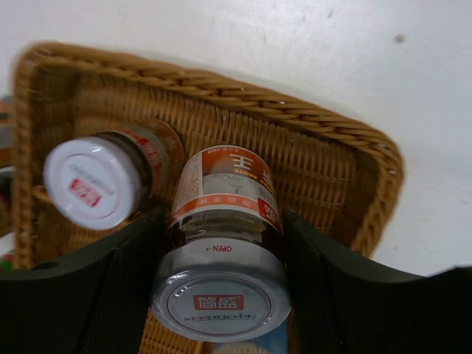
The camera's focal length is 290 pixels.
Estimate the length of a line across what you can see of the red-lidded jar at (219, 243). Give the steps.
Real size ≈ 4.6 cm
Endpoints: (172, 250), (281, 236)
Size in pixels = √((281 − 172)² + (250 − 236)²) = 110 px
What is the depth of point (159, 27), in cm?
24.2
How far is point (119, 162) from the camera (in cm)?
17.4
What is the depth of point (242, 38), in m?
0.235
